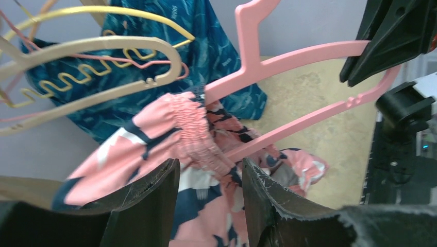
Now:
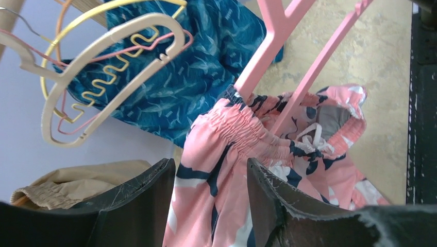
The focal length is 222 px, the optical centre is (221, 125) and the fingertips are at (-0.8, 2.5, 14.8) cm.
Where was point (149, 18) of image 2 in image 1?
[152, 41]
